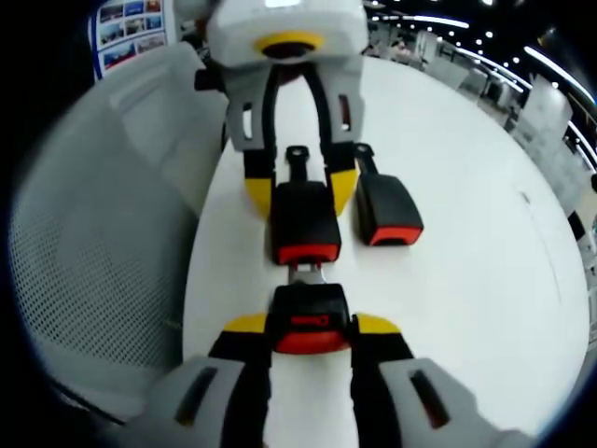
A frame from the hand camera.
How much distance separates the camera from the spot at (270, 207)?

6.5 inches

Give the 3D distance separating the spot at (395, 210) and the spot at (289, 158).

5.4 inches

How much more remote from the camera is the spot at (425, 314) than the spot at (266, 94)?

1.1 inches

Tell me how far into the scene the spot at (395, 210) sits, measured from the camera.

6.0 inches

